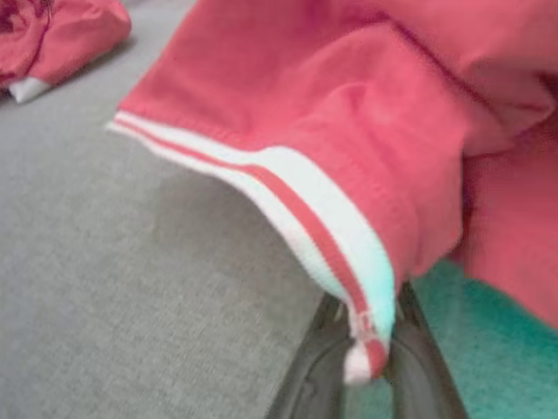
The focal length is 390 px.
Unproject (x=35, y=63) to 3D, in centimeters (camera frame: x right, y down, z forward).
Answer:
(-16.2, -9.8, 30.6)

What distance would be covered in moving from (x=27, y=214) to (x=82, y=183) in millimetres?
26

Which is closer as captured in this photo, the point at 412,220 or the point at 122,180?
the point at 412,220

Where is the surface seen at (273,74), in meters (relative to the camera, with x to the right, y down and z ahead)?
(-0.001, -0.047, 0.142)

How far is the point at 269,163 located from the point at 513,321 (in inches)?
3.04

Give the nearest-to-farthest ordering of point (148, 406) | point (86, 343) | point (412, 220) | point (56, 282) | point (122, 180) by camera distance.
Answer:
point (412, 220), point (148, 406), point (86, 343), point (56, 282), point (122, 180)

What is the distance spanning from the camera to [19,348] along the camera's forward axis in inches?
5.71

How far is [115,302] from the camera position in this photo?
5.69 inches

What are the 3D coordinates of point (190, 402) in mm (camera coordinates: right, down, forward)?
(-24, 54, 111)

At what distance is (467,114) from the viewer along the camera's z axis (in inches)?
3.35

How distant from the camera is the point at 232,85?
0.486 feet

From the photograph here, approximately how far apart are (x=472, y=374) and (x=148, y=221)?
0.438 ft

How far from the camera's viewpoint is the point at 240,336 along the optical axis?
119 mm

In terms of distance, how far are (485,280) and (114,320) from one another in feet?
0.388

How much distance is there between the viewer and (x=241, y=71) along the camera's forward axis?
5.79 inches

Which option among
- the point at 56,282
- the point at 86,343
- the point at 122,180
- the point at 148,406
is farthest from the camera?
the point at 122,180

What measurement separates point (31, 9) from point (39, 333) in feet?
0.890

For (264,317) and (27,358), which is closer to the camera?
(264,317)

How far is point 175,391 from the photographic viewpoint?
11.4cm

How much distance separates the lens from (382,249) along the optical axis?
0.230 ft

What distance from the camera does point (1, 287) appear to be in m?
0.170

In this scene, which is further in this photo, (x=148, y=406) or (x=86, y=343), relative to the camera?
(x=86, y=343)

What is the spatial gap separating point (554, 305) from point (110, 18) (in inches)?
13.72
